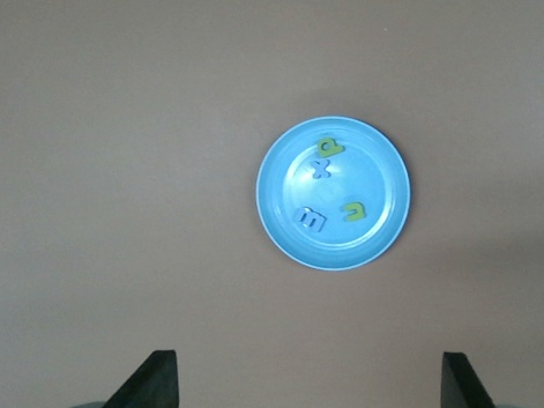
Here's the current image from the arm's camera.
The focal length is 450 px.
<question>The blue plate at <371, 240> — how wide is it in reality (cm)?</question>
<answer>approx. 20.1 centimetres</answer>
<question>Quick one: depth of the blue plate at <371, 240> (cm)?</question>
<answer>approx. 59.5 centimetres</answer>
